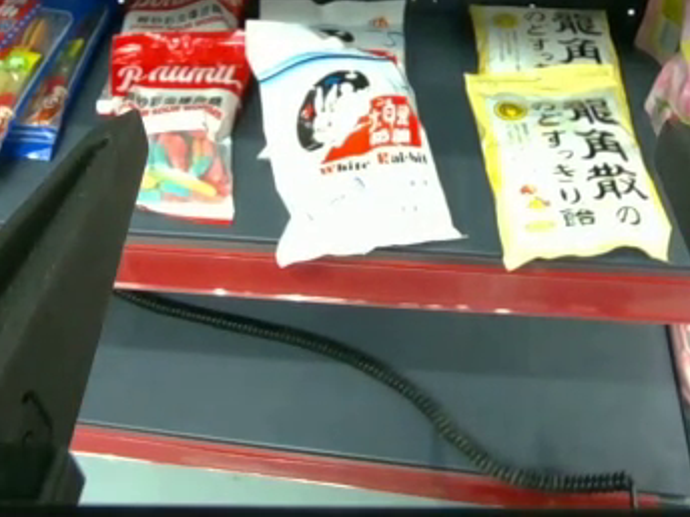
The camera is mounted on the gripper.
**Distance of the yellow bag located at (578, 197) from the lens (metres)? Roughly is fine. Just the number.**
0.50

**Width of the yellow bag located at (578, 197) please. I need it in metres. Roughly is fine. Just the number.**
0.12

